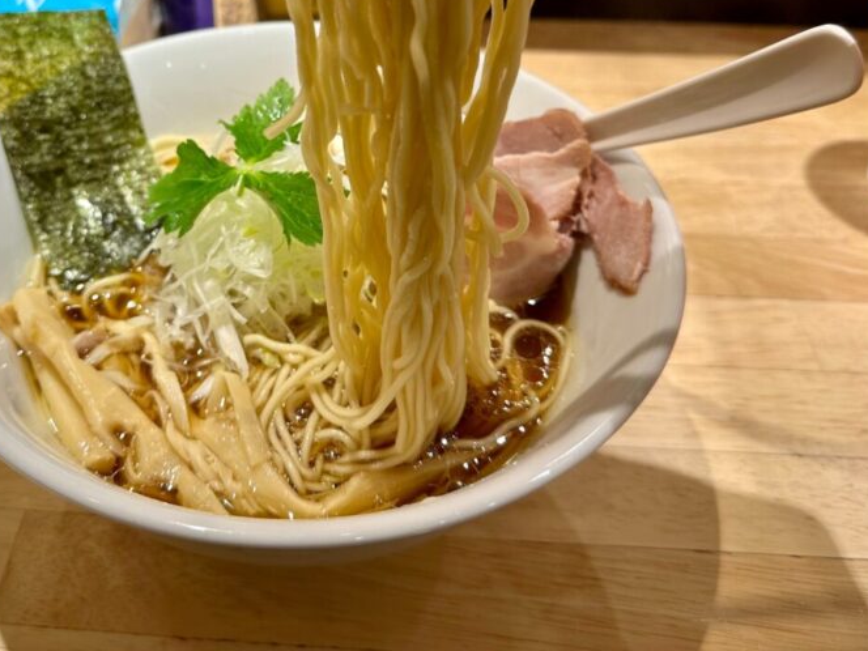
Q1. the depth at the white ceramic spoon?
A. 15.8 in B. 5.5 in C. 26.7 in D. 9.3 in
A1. A

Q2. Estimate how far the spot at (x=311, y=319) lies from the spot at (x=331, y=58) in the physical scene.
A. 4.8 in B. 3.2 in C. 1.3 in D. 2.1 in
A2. A

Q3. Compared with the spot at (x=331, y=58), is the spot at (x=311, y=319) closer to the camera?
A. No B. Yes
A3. A

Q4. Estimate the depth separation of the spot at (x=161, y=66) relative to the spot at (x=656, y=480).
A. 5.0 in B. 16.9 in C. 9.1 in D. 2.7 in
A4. D

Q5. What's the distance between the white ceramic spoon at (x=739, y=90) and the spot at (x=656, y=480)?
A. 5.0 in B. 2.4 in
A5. A

